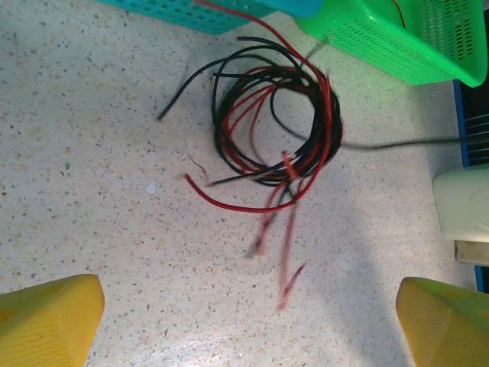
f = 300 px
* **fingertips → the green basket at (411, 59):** 16.8 inches
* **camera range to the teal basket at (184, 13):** 9.8 inches
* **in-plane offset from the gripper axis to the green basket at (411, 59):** 8.6 inches to the right, 1.6 inches up
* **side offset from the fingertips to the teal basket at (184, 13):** 2.2 inches to the left
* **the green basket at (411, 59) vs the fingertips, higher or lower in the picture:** higher
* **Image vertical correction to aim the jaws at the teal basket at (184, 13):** up
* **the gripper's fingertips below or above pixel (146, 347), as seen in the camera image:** above
